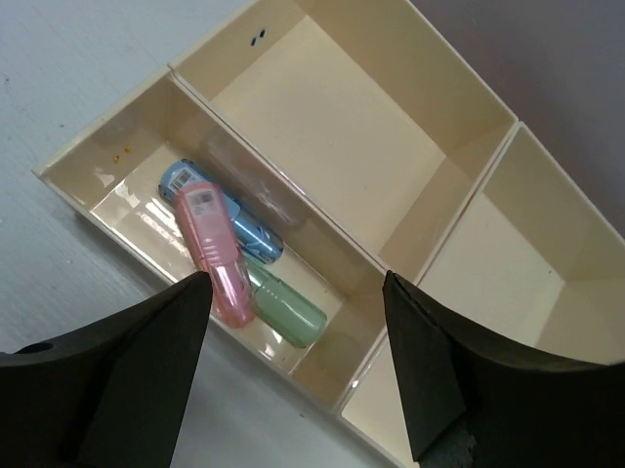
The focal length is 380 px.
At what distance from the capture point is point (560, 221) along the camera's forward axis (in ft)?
0.980

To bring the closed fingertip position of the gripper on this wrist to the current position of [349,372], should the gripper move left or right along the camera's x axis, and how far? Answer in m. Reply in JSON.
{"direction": "right", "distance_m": 0.024}

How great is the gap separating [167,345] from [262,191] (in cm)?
12.3

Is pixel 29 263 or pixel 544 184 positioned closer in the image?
pixel 29 263

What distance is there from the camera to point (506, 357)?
72 mm

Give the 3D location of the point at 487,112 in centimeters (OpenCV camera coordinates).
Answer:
(12.2, -8.8, 26.4)

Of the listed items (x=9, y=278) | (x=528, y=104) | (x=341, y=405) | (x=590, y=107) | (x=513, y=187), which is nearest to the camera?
(x=341, y=405)

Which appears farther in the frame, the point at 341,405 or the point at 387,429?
the point at 387,429

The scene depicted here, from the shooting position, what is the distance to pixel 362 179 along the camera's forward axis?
286 mm

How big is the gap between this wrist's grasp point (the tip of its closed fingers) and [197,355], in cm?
4.5

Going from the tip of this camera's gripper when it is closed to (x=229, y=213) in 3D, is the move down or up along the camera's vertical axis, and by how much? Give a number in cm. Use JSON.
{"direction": "up", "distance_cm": 3.2}

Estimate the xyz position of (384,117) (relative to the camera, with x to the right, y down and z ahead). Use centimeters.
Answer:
(5.7, -9.7, 30.2)

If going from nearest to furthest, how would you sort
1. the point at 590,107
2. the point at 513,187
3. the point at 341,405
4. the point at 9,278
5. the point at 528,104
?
the point at 341,405, the point at 9,278, the point at 590,107, the point at 528,104, the point at 513,187

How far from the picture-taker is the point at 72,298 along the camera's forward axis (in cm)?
21.1

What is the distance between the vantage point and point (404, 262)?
0.767 ft

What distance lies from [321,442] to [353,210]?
0.520 ft

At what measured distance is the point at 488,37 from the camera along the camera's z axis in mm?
261

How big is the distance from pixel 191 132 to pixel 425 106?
0.588 feet

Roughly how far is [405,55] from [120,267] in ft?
0.773

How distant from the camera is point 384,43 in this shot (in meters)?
0.272

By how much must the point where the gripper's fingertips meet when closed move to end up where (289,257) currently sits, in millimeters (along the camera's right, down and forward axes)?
(-9, -4, 107)

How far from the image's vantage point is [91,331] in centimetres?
8.8

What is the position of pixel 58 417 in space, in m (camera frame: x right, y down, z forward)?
(-0.041, 0.029, 0.061)

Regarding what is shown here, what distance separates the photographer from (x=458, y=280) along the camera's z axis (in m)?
0.304

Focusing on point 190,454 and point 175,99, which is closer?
point 175,99

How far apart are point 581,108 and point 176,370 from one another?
0.946 ft

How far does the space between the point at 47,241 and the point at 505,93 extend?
0.318 metres
